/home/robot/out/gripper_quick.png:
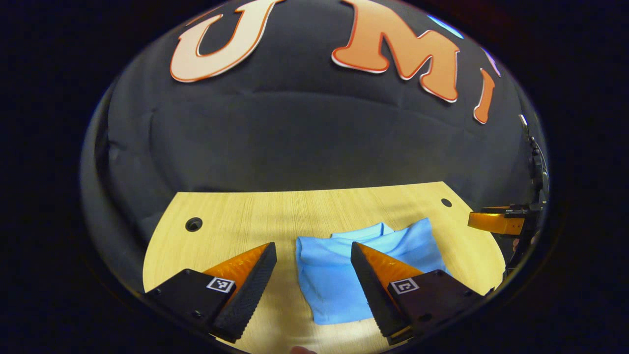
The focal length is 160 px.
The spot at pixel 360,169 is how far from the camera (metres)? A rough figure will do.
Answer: Approximately 0.41 metres
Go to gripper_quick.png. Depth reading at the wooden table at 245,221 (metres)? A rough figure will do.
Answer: Approximately 0.36 metres
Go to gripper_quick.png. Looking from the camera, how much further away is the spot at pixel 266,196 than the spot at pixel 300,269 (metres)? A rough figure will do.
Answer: Approximately 0.19 metres
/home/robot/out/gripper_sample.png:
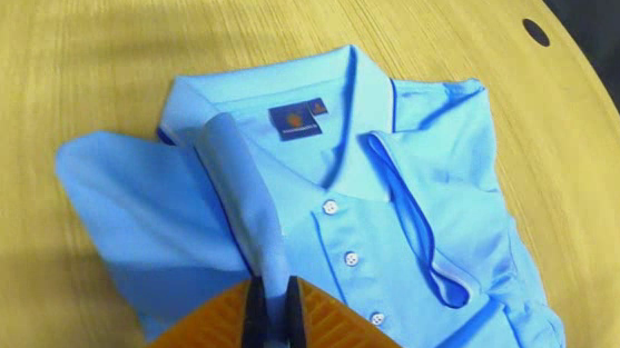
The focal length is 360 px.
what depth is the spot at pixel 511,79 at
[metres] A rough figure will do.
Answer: Approximately 0.33 metres
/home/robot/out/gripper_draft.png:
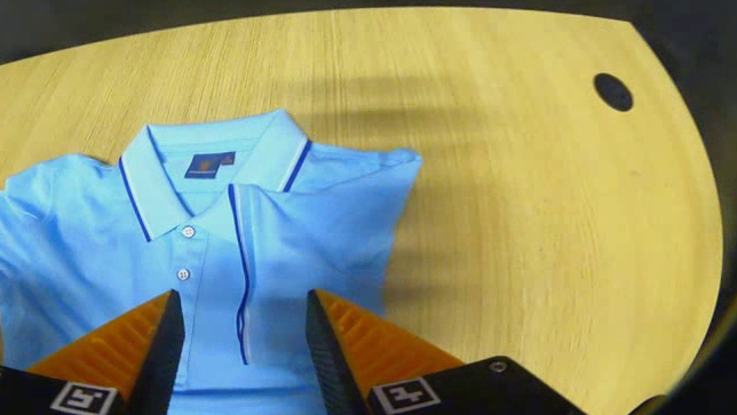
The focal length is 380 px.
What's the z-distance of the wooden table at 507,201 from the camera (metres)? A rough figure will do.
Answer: Approximately 0.27 metres
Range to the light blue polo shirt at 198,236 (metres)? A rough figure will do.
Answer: Approximately 0.24 metres
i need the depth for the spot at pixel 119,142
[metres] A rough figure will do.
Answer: Approximately 0.28 metres
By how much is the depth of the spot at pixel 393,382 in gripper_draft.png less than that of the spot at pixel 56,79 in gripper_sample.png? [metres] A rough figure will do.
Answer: 0.10 metres
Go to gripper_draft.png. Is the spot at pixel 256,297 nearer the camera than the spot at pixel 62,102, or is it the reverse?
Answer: The spot at pixel 256,297
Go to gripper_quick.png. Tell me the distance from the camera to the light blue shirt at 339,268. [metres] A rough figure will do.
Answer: Approximately 0.25 metres
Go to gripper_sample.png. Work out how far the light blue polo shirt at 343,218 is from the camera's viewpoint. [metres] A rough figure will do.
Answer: Approximately 0.21 metres
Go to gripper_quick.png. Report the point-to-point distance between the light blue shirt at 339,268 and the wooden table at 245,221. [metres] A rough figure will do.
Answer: Approximately 0.25 metres
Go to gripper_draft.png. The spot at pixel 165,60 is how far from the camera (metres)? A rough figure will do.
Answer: Approximately 0.32 metres
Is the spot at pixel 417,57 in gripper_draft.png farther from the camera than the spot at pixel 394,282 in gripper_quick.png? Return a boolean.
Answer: True
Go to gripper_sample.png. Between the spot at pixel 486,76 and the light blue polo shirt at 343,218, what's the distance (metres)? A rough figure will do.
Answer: Approximately 0.23 metres
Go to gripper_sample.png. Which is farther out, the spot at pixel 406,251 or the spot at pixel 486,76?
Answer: The spot at pixel 486,76
